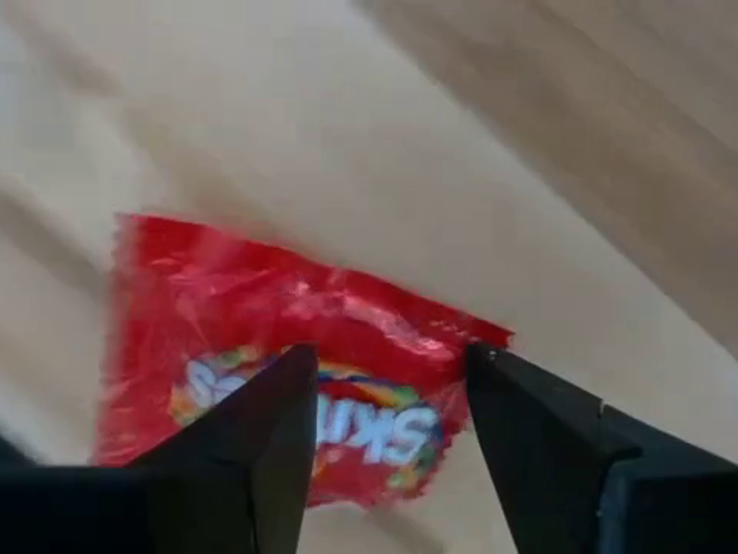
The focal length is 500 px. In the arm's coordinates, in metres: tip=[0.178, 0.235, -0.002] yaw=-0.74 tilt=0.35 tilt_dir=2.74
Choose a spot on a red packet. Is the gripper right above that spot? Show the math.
Red packet: at (337, 328)
Spot straight below the gripper: (405, 357)
Error right in the image ≈ -0.016 m
Error up in the image ≈ 0.004 m
Image right, in the arm's axes = (cos(yaw), sin(yaw)) = (cos(-0.74), sin(-0.74)) = (0.738, -0.674)
Image up, in the arm's axes = (-sin(yaw), cos(yaw)) = (0.674, 0.738)
Move = error right * image right + error up * image up = -0.016 * (0.738, -0.674) + 0.004 * (0.674, 0.738) = (-0.009, 0.014) m
New position = tip + move = (0.178, 0.235) + (-0.009, 0.014) = (0.169, 0.249) m
Distance to move = sqrt((-0.009)^2 + 0.014^2) = 0.017 m
Lined up (within 0.02 m)? 0.017 < 0.02, so yes
